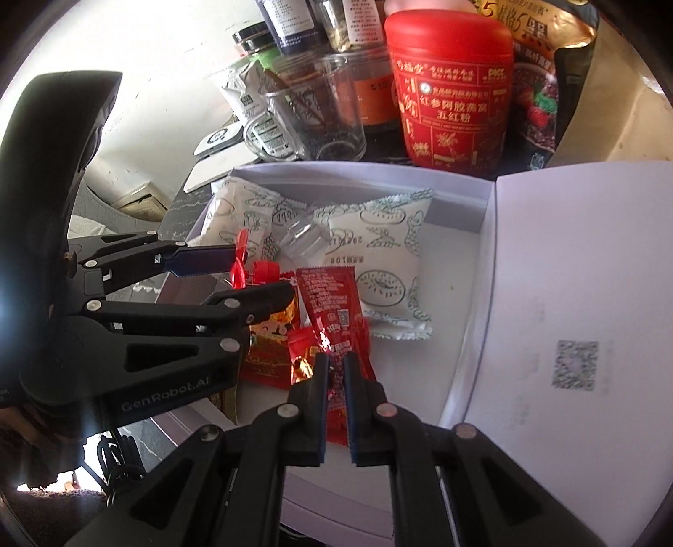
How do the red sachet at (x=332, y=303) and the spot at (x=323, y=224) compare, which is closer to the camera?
Pretty sure it's the red sachet at (x=332, y=303).
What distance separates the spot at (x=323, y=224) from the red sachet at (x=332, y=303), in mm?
The distance is about 73 mm.
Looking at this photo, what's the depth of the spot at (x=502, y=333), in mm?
The spot at (x=502, y=333) sits about 93 mm away.
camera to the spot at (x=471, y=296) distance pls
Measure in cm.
It's roughly 16 cm from the lens.
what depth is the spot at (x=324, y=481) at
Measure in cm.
The camera is 14 cm from the spot at (x=324, y=481).
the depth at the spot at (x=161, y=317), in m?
Its depth is about 0.08 m.
